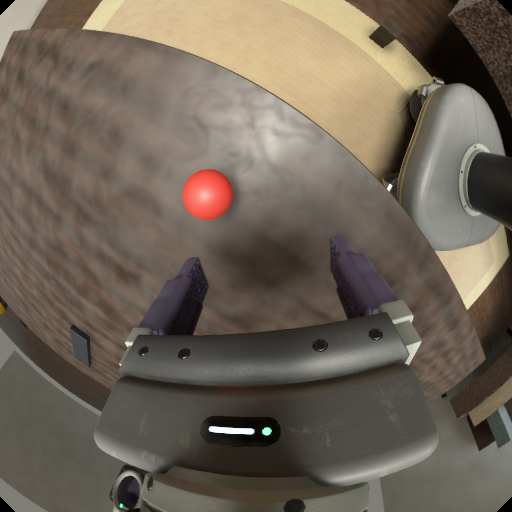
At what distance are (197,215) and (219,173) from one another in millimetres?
39

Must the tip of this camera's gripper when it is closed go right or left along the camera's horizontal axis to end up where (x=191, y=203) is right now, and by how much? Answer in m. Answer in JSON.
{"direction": "left", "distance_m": 0.057}

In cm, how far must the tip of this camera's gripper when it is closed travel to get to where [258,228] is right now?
6.3

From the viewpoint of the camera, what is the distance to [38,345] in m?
1.515

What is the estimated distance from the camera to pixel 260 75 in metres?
0.455

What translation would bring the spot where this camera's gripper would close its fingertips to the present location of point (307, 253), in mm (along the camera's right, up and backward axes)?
(47, 8, -64)

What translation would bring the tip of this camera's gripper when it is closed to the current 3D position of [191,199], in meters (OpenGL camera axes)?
(-0.057, 0.049, -0.001)

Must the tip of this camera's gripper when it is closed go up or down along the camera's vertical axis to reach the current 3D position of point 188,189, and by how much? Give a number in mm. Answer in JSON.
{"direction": "up", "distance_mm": 57}

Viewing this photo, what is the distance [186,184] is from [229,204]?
0.039 metres

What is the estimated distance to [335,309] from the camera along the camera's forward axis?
0.829 feet

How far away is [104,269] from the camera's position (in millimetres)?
241

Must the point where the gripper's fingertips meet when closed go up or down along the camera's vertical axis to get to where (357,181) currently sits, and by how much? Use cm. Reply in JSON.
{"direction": "up", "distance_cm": 7.7}

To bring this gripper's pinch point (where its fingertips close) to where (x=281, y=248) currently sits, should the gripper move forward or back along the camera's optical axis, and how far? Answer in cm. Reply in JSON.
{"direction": "forward", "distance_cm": 6.3}

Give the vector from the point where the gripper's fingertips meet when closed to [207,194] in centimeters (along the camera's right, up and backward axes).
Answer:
(-4.3, 5.2, 0.1)

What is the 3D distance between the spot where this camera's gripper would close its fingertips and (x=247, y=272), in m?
0.081

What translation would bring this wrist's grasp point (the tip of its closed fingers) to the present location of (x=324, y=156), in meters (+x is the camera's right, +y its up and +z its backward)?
(0.055, 0.096, -0.017)

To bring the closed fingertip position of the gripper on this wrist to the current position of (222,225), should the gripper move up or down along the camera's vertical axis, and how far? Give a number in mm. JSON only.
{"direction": "up", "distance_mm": 36}

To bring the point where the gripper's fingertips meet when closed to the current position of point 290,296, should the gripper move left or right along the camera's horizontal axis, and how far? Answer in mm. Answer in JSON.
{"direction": "right", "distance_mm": 34}

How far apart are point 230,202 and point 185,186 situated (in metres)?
0.040

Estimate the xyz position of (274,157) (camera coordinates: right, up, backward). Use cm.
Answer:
(1.6, 8.8, -17.4)
